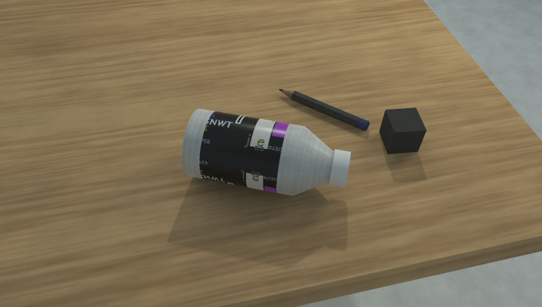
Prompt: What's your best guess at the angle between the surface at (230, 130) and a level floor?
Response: Approximately 11 degrees.

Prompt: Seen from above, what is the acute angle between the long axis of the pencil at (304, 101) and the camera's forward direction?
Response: Approximately 59 degrees.

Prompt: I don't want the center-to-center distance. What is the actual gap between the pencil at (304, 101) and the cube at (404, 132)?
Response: Approximately 1.1 centimetres.

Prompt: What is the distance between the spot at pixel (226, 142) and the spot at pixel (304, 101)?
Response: Approximately 13.0 centimetres.

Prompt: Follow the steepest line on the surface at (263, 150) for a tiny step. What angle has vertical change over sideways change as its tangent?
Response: Approximately 33 degrees.

